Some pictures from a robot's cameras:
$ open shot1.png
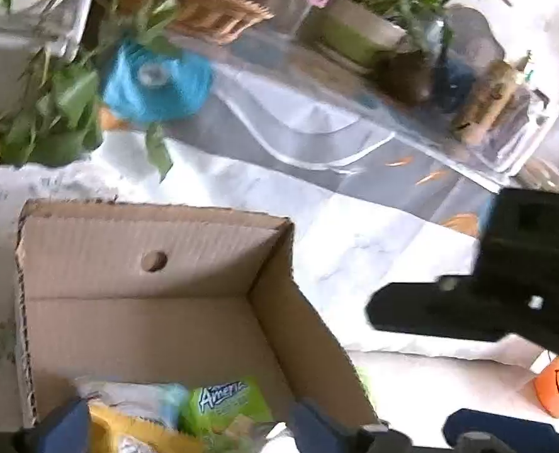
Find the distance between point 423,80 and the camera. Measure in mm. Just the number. 724
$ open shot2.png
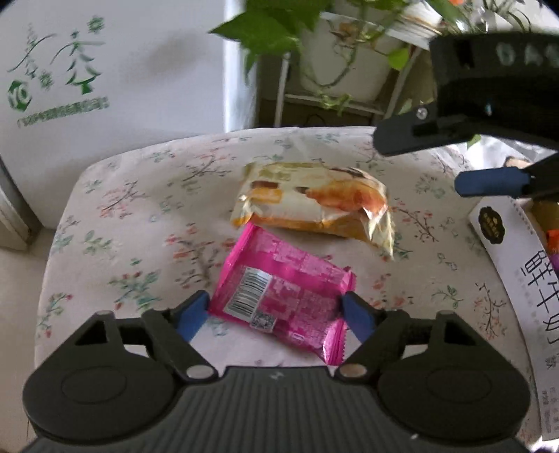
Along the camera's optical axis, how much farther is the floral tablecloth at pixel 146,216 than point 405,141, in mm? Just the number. 114
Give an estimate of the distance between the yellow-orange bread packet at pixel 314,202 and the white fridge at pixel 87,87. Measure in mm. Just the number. 301
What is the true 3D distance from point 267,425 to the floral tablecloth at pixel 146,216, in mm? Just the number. 198
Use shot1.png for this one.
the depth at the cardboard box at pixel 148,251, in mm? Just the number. 297
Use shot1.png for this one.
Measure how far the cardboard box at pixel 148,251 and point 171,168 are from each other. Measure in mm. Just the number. 198
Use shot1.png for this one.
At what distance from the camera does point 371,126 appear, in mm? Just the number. 536
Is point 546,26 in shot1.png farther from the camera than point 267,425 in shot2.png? Yes.
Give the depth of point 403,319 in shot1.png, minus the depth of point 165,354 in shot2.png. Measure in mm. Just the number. 73
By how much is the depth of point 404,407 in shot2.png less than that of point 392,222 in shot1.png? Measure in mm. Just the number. 608
